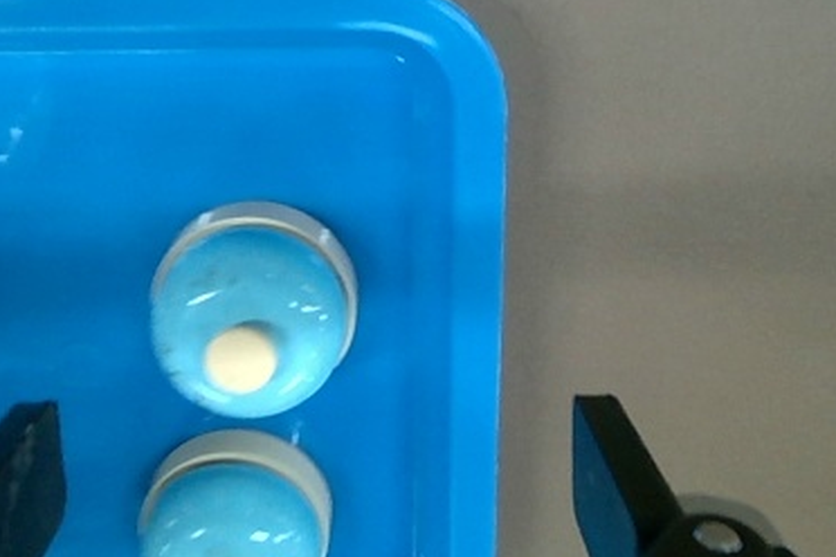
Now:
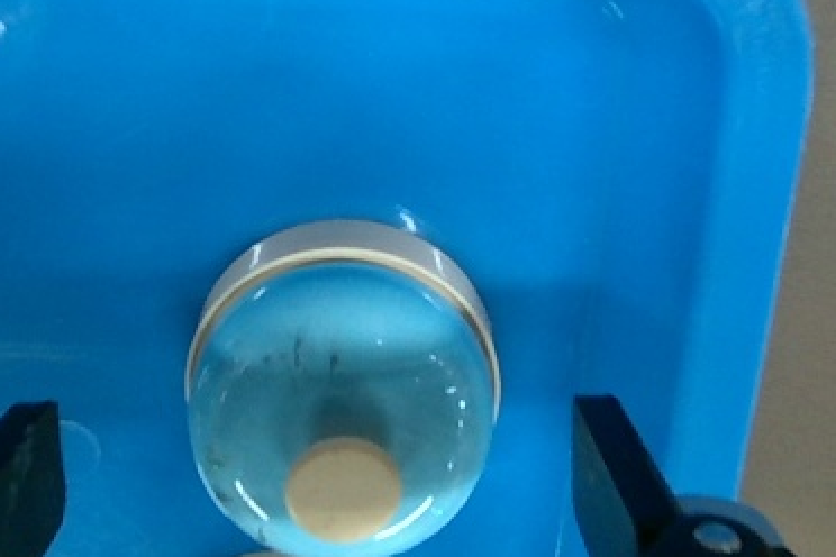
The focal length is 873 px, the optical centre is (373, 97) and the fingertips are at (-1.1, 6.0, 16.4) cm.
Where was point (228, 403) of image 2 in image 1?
[173, 313]
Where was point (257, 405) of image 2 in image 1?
[189, 312]
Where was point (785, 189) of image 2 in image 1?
[498, 168]
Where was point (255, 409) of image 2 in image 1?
[188, 315]
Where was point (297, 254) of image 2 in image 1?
[217, 223]
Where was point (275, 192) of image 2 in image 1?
[205, 184]
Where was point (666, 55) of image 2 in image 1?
[430, 89]
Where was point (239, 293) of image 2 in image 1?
[182, 246]
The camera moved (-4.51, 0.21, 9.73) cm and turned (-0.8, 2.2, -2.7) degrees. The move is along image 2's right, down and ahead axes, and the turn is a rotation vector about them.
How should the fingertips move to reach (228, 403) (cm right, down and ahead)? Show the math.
In image 1: (173, 313)
Lens distortion: small
With the camera's turn undone = (173, 313) rotated by (0.8, -2.2, 2.7) degrees = (128, 292)
Disparity in y = 292 - 403 = -111 px
Pixels from centre = 292 - 97 = 195 px
Depth = (focal length × move down - pixels from centre × move ahead) / disparity = (873 × 0.21 - 195 × 9.73) / (-111) = (183.33 - 1897.35) / (-111) = -1714.02 / (-111) = 15.4 cm
Right of the camera = (x - centre x) × depth / focal length = (228 - 373) × 15.4 / 873 = -2.6 cm
Down from the camera = (y - centre y) × depth / focal length = (403 - 97) × 15.4 / 873 = 5.4 cm
Offset = (right, down, depth) - fingertips = (-2.6, 5.4, 15.4) - (-1.1, 6.0, 16.4) = (-1.5, -0.6, -1.0) cm
Would the fingertips close on that exact spot? yes
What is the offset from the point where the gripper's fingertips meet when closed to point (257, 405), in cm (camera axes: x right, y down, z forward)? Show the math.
In image 1: (189, 312)
Lens distortion: small
With the camera's turn undone = (189, 312) rotated by (0.8, -2.2, 2.7) degrees = (145, 291)
Disparity in y = 291 - 405 = -114 px
Pixels from centre = 291 - 97 = 194 px
Depth = (focal length × move down - pixels from centre × move ahead) / disparity = (873 × 0.21 - 194 × 9.73) / (-114) = (183.33 - 1887.62) / (-114) = -1704.29 / (-114) = 14.9 cm
Right of the camera = (x - centre x) × depth / focal length = (257 - 373) × 14.9 / 873 = -2.0 cm
Down from the camera = (y - centre y) × depth / focal length = (405 - 97) × 14.9 / 873 = 5.3 cm
Offset = (right, down, depth) - fingertips = (-2.0, 5.3, 14.9) - (-1.1, 6.0, 16.4) = (-0.9, -0.7, -1.5) cm
Would the fingertips close on that exact spot? yes
